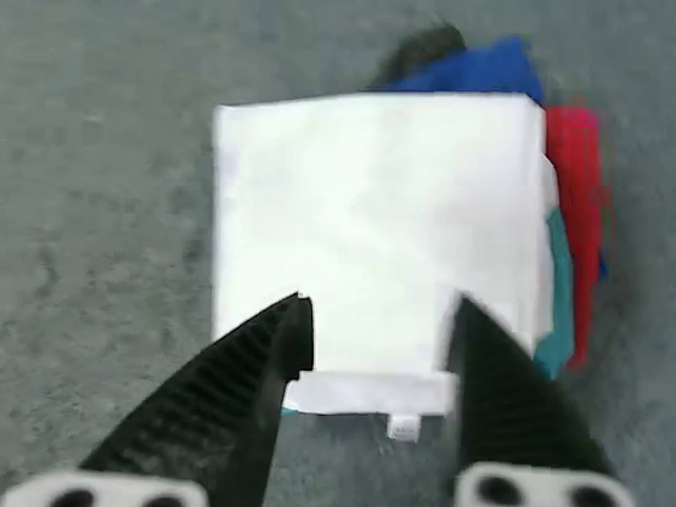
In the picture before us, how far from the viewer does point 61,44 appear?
37.7 centimetres

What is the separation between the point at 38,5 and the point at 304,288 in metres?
0.302

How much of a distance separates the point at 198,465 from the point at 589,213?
0.854 ft

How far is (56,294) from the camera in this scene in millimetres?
341

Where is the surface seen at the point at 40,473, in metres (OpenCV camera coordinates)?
(-0.168, 0.124, 0.320)

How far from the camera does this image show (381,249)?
247 mm

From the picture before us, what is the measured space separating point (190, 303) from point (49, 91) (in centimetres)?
17.5

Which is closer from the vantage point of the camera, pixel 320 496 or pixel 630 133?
pixel 320 496

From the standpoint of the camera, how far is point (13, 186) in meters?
0.356

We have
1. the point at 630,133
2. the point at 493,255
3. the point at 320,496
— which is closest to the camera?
the point at 493,255

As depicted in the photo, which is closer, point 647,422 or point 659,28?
point 647,422

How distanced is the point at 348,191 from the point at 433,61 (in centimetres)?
13.7

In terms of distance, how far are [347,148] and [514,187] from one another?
0.256 feet

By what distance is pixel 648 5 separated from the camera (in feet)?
1.231

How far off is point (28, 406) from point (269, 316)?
0.273 meters

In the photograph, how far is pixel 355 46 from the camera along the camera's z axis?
37.3 centimetres

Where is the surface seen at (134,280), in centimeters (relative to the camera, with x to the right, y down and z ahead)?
(-12.5, 1.6, 34.2)

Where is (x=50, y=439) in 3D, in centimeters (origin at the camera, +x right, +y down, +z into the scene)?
(-16.5, 10.7, 32.5)

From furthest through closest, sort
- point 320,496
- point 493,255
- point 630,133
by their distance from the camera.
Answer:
point 630,133
point 320,496
point 493,255

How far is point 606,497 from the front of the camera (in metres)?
0.077

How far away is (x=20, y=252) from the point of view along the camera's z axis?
1.140 ft

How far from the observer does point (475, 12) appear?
0.377 metres

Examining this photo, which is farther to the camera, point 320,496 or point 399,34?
point 399,34
